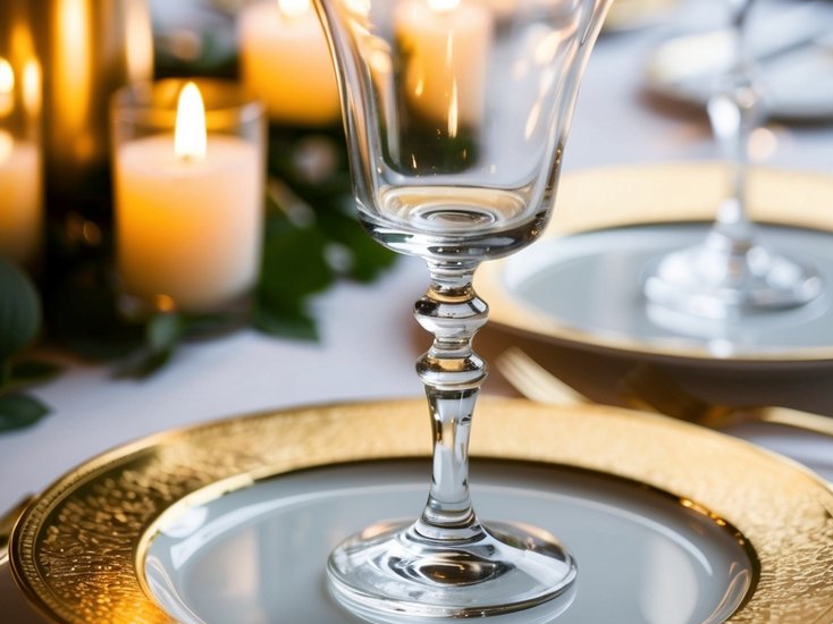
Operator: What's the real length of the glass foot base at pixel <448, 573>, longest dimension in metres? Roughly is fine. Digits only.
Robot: 0.06
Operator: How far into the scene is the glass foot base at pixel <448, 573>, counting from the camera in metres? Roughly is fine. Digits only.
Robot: 0.67
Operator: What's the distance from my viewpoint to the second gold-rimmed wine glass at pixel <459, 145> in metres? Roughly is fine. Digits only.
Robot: 0.66
